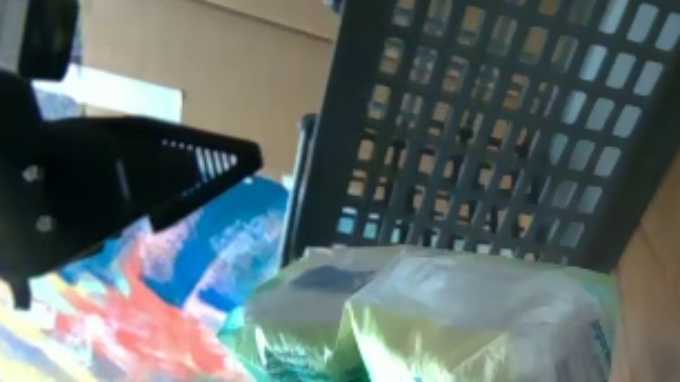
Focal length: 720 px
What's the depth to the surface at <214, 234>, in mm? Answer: ~1117 mm
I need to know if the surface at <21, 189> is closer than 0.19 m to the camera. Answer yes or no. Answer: No
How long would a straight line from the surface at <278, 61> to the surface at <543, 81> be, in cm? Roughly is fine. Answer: ~49 cm
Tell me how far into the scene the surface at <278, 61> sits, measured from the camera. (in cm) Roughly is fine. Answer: ~94 cm
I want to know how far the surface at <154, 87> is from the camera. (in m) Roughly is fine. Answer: ~0.99 m
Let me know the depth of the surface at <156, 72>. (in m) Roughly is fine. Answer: ~0.98 m
